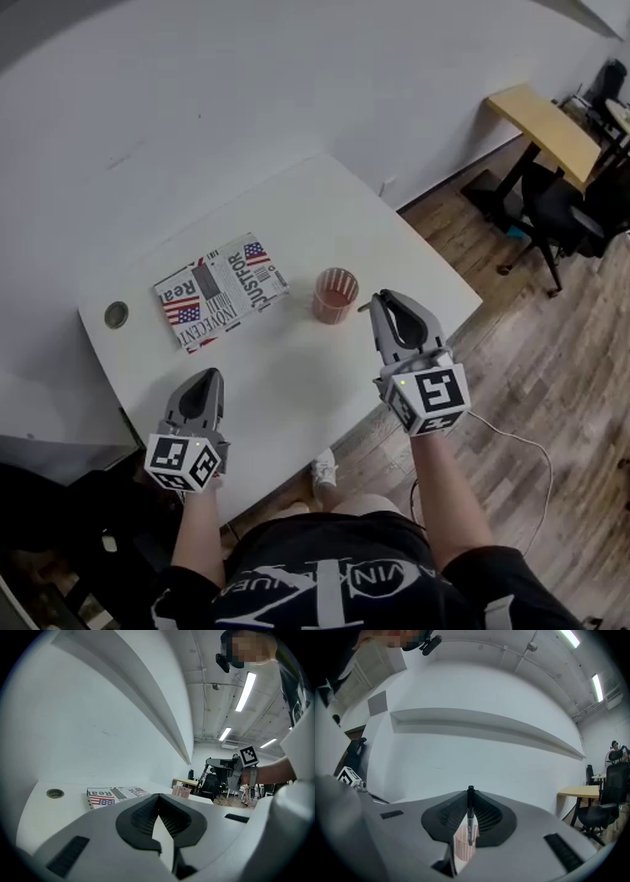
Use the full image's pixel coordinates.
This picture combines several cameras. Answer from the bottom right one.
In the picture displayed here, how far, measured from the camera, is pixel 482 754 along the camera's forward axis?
62.6cm

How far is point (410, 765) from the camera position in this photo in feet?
1.68

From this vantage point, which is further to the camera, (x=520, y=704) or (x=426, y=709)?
(x=520, y=704)

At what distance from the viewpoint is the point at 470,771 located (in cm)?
57.8

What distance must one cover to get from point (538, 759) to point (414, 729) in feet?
4.60

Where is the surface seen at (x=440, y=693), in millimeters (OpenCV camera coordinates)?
(-299, -558, 538)

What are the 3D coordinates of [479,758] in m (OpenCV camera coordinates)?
(0.056, 0.036, 0.614)

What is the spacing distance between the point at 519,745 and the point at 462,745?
60.3 cm

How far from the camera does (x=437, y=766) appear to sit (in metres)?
0.55

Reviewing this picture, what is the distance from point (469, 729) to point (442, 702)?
330 millimetres

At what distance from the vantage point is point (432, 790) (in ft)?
1.63

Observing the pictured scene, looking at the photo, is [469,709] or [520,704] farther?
[520,704]

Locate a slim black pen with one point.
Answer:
(470, 817)

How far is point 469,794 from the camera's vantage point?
0.339 ft

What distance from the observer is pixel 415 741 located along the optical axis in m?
0.56

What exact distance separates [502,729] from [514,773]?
45.9cm

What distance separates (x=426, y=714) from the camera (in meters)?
0.55

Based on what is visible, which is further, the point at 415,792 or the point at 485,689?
the point at 485,689
